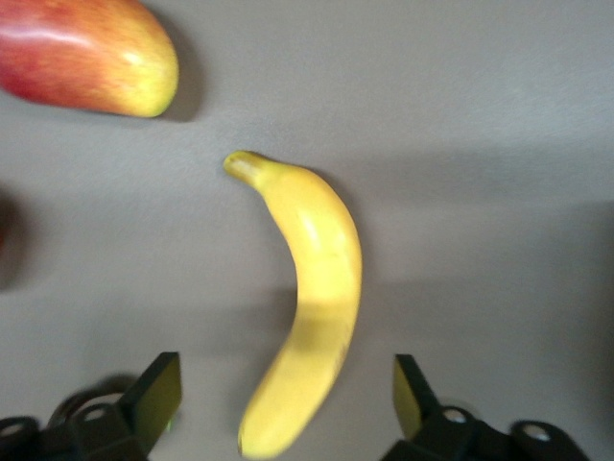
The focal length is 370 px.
Q1. If columns are counted from the image's left edge, is the banana @ (312, 218)'s column number minus the apple @ (90, 55)'s negative or positive?
A1. positive

Q2. From the camera's view, a person staring at the banana @ (312, 218) hears 'look at the apple @ (90, 55)'. Which way do they turn, left or right?
A2. left

